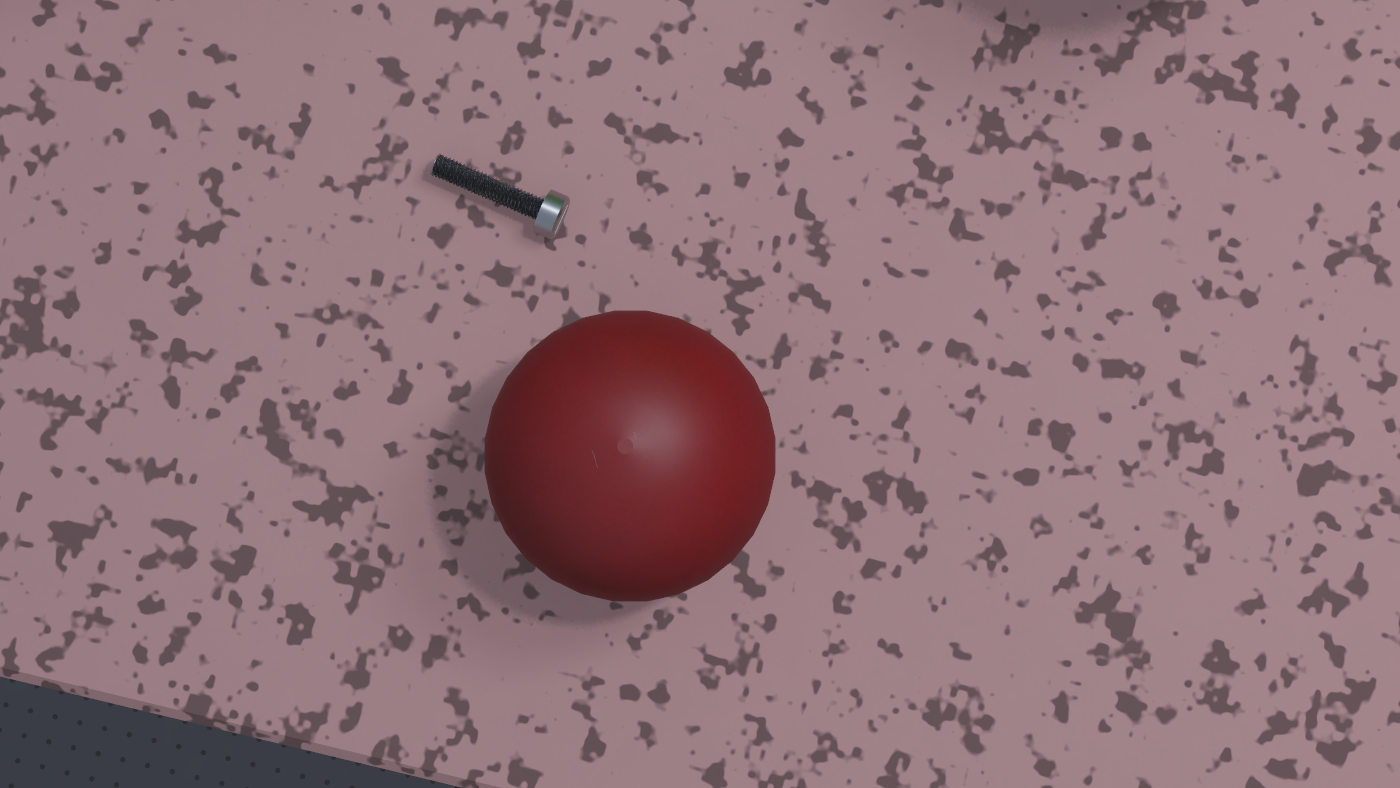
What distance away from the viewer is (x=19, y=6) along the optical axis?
0.570m

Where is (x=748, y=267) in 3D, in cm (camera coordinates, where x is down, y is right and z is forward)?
(-2.6, 1.0, 56.4)

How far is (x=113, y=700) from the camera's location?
0.558 meters

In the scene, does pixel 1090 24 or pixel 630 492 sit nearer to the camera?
pixel 630 492

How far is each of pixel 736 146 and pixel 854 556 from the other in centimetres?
8.8

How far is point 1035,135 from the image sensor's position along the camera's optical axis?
1.855 feet

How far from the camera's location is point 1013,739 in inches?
21.83

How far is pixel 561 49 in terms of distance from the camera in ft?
1.864

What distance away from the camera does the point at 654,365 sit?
0.510 m

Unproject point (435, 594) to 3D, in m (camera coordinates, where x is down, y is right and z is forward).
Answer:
(0.041, -0.054, 0.558)

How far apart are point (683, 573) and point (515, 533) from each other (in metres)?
0.033

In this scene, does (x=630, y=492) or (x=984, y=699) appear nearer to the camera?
(x=630, y=492)

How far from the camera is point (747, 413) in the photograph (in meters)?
0.517

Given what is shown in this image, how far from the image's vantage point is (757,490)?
51.9cm

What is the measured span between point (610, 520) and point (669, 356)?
0.108ft

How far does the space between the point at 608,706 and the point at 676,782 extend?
0.021 meters
